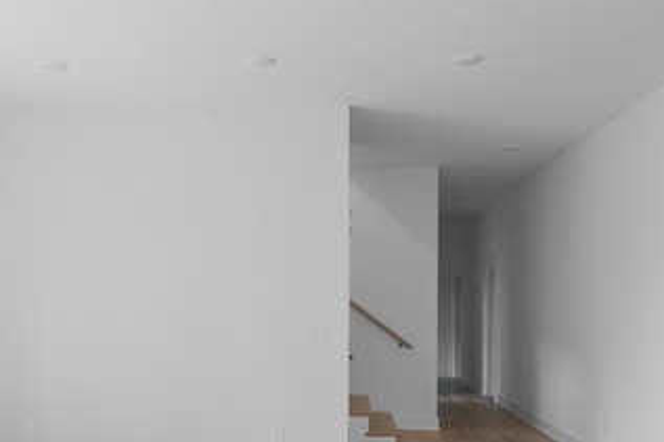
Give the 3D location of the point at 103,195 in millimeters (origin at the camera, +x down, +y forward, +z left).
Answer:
(-185, 5543, 1779)

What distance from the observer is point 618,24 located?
13.0ft

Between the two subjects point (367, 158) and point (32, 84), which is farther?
point (367, 158)

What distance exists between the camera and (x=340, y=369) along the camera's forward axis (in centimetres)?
531

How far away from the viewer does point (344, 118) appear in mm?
5494

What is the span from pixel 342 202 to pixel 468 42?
167 cm

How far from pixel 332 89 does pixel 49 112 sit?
7.40ft

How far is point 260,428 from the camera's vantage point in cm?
529

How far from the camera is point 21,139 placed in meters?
5.59

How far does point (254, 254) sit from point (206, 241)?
39 cm

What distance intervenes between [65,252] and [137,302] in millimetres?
685

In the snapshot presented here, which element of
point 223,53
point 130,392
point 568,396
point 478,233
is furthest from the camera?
point 478,233

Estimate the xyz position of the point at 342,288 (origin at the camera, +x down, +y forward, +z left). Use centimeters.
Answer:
(52, 540, -7)

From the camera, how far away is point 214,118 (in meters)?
5.59

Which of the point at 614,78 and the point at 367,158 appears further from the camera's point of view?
the point at 367,158

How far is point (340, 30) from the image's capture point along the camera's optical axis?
4029 millimetres

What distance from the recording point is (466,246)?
12961 mm

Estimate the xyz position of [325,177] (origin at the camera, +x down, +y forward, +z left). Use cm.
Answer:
(-32, 549, 5)

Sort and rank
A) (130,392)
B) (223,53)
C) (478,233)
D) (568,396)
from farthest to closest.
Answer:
(478,233) > (568,396) > (130,392) > (223,53)

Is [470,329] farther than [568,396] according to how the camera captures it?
Yes

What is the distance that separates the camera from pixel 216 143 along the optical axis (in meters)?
5.57

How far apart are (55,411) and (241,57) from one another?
9.95 feet

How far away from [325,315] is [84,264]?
1.91 m
